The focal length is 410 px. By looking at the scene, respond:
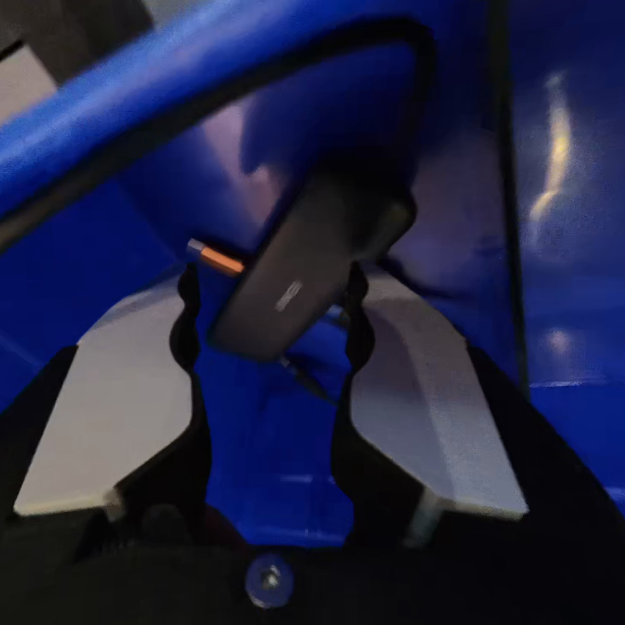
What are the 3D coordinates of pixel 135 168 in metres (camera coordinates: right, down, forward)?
(-0.070, -0.057, 0.151)

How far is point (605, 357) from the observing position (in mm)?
190

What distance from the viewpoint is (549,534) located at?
6.2 cm

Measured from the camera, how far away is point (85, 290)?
136mm

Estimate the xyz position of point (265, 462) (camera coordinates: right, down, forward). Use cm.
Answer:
(-2.9, 8.5, 23.3)

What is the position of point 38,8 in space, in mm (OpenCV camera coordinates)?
(-88, -97, 117)

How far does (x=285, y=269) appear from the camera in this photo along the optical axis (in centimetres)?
15.6

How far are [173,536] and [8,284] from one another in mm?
100

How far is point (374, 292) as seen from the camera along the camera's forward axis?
0.111 metres

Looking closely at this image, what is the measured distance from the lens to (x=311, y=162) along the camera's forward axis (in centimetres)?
14.1

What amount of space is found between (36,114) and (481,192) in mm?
130

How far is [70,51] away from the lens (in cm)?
12.5

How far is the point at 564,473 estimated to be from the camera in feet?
0.231

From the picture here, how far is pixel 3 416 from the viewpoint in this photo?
6.9 centimetres
